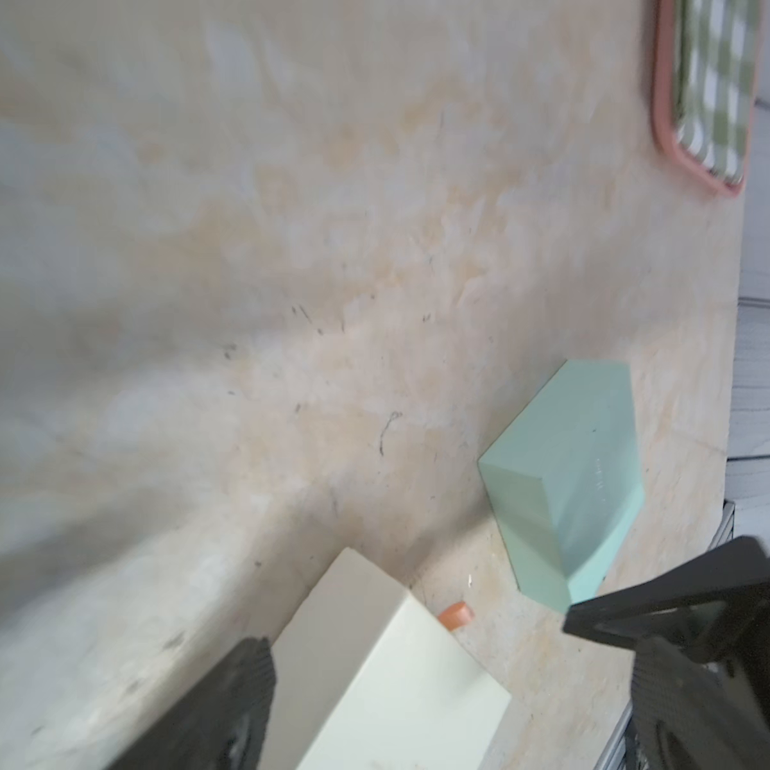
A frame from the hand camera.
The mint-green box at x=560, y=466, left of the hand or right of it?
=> Right.
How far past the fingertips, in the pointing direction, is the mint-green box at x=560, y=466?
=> ~3.7 inches.
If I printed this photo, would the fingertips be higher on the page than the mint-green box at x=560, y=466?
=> No.
